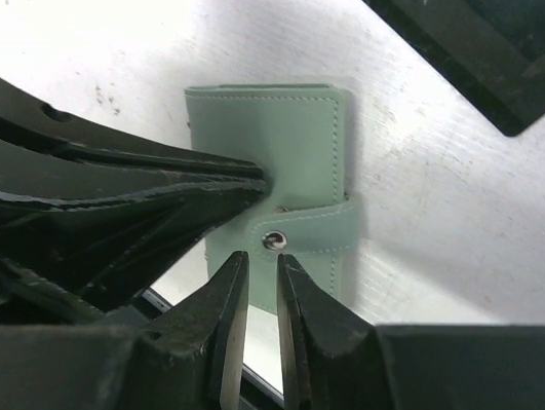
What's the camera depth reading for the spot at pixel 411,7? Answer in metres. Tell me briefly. Depth: 0.130 m.
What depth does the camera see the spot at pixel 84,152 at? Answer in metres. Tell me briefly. Around 0.123 m.
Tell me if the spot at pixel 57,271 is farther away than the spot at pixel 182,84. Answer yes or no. no
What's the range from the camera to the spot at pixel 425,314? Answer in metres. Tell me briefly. Around 0.166 m.
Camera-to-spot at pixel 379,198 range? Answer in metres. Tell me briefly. Looks like 0.161 m.
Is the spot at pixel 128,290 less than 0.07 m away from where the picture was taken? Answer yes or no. no
